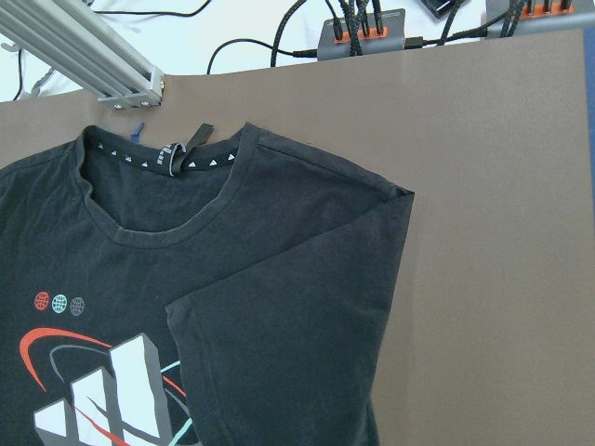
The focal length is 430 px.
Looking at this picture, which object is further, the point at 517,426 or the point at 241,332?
the point at 241,332

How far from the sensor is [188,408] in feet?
1.135

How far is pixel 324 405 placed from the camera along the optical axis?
315mm

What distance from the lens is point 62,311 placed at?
41.6 cm

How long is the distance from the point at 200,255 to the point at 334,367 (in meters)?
0.152

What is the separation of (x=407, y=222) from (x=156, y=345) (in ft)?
0.782

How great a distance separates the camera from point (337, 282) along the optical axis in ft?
1.107

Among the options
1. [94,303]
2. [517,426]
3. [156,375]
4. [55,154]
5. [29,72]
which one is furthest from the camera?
[29,72]

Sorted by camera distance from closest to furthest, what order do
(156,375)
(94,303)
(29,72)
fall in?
(156,375) → (94,303) → (29,72)

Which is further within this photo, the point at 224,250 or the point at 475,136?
the point at 224,250

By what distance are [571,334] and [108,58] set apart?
413mm

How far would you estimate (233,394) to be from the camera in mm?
340

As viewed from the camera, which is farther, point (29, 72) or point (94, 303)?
point (29, 72)

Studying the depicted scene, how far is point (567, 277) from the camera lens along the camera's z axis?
294 millimetres

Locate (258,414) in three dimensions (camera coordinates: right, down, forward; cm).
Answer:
(-3.0, 14.8, 32.9)

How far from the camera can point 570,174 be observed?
1.011ft

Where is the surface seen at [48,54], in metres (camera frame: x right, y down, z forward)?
(-0.209, -0.140, 0.359)

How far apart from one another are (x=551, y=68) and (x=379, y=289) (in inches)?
8.47

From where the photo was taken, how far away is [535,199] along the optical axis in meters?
0.311

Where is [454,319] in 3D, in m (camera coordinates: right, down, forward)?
(0.112, 0.070, 0.310)

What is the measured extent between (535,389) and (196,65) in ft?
1.713

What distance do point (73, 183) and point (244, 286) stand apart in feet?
0.755

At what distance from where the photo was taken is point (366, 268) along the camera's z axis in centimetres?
33.2
